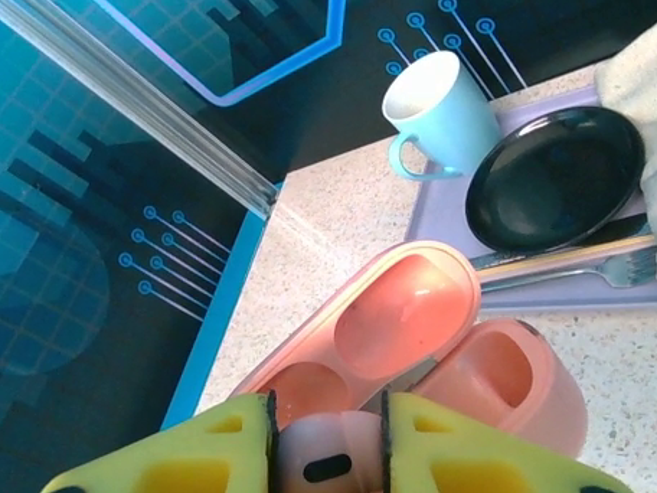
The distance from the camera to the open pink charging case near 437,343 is 105 millimetres.
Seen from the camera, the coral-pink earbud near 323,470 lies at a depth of 79 millimetres.
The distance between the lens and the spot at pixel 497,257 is 472 millimetres.
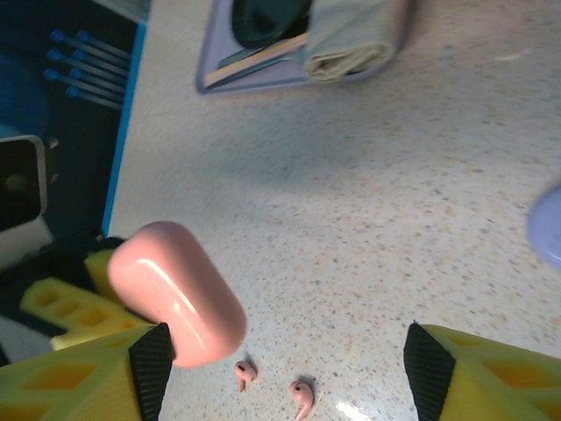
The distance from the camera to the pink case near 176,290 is 121 millimetres.
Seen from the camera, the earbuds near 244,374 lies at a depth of 331 millimetres.
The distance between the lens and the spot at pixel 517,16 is 216 millimetres.
